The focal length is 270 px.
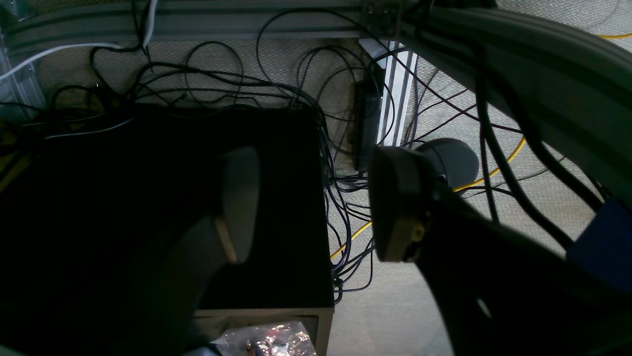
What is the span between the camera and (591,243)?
169 millimetres

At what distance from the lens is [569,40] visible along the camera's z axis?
0.181 metres

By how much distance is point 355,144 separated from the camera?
694 mm

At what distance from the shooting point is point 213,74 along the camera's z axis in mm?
617

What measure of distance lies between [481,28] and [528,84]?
8.4 cm

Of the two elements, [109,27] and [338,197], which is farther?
[338,197]

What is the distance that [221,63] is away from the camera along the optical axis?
0.604 meters

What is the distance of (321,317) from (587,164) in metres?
0.250

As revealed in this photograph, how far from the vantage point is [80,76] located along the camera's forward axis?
0.614 meters

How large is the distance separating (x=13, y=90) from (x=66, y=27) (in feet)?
0.726

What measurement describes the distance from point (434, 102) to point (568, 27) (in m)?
0.497

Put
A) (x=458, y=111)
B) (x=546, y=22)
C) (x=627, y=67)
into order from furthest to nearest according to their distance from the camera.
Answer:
(x=458, y=111) → (x=546, y=22) → (x=627, y=67)

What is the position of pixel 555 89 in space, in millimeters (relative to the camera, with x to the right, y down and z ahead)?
(167, -65, 188)

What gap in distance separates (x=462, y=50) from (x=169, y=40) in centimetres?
52.5

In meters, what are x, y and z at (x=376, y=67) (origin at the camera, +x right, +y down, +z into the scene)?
(0.119, -0.245, 0.579)

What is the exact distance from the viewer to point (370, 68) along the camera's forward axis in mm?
581

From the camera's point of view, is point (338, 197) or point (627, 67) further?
point (338, 197)

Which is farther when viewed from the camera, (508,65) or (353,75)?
(353,75)

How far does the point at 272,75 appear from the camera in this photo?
2.042 feet

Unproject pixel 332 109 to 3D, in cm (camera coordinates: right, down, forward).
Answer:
(2.8, -18.0, 67.5)

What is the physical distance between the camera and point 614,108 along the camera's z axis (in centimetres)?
15.3

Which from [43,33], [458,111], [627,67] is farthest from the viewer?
[458,111]

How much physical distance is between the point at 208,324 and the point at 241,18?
1.652 feet
